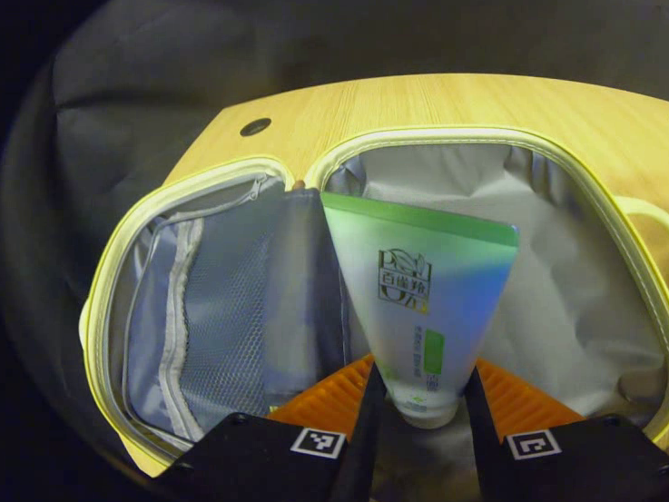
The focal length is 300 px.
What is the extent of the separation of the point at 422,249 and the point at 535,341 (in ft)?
0.546

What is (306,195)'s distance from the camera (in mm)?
194

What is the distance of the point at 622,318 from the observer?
0.115 m

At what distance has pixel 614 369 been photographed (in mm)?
108

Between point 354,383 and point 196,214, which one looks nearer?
point 354,383

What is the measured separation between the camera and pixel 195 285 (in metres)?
0.218

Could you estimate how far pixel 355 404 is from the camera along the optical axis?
0.099 metres

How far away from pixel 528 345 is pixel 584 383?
5.5 centimetres

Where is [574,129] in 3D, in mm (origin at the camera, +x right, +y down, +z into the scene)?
(330, -204, 275)

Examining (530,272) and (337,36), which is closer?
(530,272)

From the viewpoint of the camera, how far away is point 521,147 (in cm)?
19.5

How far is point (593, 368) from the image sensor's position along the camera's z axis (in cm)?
12.2

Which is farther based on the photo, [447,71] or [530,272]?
[447,71]

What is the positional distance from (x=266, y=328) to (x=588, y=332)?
0.690ft

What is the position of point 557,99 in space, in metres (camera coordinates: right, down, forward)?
(0.356, -0.300, 0.318)

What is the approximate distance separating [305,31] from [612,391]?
63.0 centimetres

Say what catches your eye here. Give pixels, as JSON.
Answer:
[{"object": "mesh pocket", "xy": [218, 312]}]

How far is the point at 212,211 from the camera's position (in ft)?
0.840
